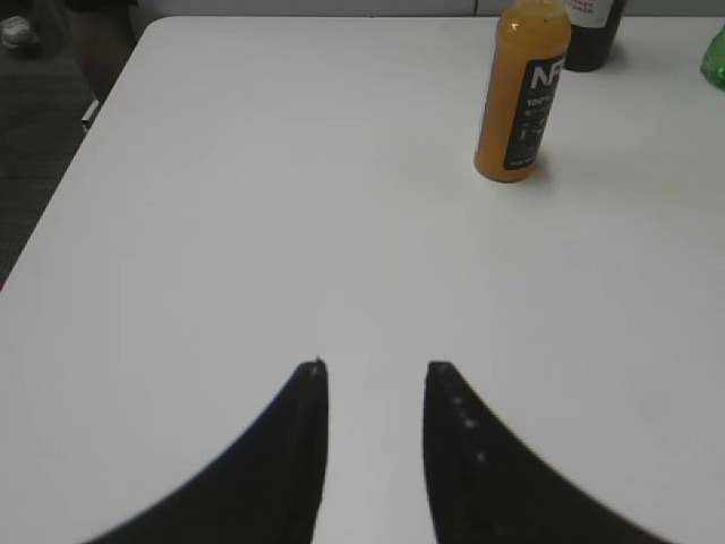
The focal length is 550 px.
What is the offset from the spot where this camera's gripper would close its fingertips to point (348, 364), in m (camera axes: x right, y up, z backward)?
(-0.013, -0.033, -0.218)

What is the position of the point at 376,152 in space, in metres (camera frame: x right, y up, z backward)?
(0.009, 0.087, -0.464)

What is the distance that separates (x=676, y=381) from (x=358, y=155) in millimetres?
279

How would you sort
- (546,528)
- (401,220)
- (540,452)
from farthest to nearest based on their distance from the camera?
(401,220)
(540,452)
(546,528)

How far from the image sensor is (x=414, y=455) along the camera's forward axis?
301 millimetres

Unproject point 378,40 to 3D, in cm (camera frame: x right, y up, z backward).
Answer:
(1.3, 22.3, -57.7)

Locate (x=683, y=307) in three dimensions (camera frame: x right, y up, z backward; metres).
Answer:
(0.199, -0.032, -0.351)

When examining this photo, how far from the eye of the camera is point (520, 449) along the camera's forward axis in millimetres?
84

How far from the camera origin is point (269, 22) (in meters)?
0.614

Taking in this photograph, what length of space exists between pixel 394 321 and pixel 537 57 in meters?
0.185

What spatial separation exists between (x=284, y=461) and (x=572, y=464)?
0.258 m

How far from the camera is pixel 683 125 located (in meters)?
0.463

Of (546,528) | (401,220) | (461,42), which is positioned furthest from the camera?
(461,42)

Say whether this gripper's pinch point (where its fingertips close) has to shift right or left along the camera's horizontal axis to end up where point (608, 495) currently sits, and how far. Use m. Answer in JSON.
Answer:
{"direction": "right", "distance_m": 0.121}

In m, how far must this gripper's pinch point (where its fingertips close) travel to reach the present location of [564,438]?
0.221

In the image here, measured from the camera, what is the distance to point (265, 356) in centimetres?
34.4

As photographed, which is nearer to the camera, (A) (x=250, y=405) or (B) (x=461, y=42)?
(A) (x=250, y=405)

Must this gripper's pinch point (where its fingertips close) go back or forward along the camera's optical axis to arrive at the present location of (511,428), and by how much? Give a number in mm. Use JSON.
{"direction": "forward", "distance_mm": 189}

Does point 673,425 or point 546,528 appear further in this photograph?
point 673,425

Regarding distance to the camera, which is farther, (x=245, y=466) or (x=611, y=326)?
(x=611, y=326)

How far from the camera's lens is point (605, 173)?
432mm

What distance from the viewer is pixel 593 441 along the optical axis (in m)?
0.301

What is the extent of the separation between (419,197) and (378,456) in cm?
20.0

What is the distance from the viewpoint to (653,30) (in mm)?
559

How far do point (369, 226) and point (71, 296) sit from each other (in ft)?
0.692

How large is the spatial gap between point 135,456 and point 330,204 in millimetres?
216

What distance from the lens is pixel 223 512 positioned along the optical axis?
0.067 metres
